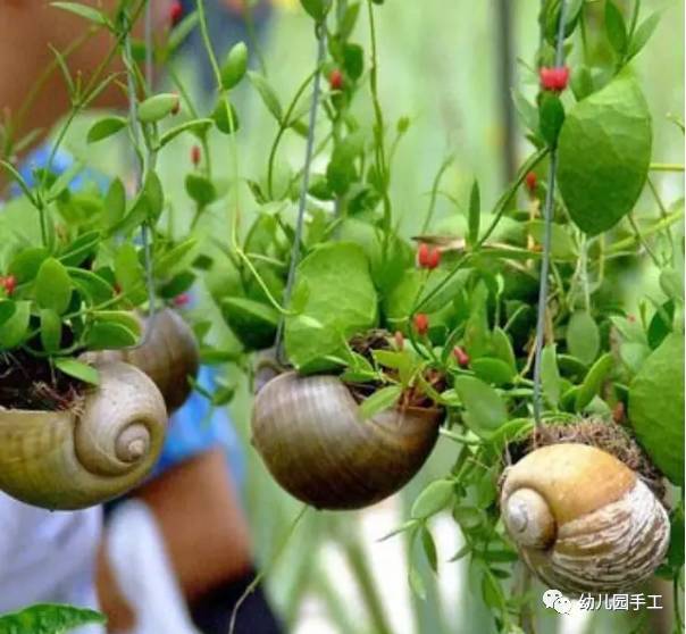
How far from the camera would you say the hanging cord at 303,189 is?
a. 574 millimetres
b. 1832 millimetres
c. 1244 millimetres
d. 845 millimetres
d
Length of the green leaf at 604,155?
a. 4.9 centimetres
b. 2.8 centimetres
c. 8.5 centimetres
a
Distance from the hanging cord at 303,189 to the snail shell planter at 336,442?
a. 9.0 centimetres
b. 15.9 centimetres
a
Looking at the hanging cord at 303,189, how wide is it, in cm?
0.2 centimetres.
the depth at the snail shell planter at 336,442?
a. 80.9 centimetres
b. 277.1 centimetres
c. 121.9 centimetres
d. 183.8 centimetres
a
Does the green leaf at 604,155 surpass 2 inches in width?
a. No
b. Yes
a
